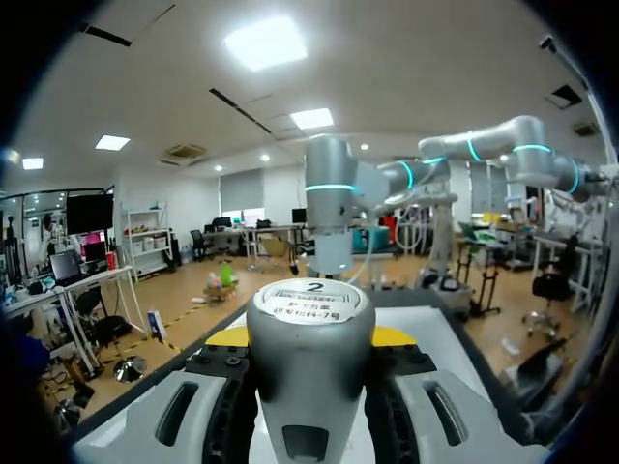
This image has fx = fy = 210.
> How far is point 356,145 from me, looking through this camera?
4.09 m
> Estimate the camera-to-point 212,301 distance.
2.44 m
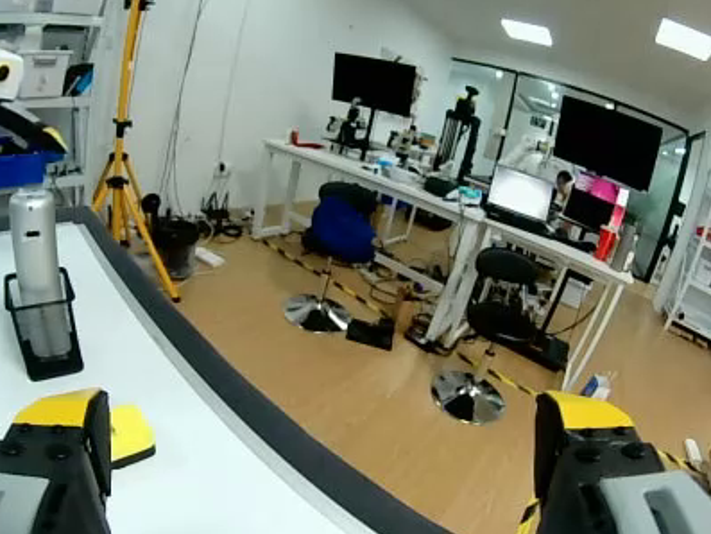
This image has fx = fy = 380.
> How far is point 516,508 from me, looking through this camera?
1.10 m
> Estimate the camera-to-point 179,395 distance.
0.36 m
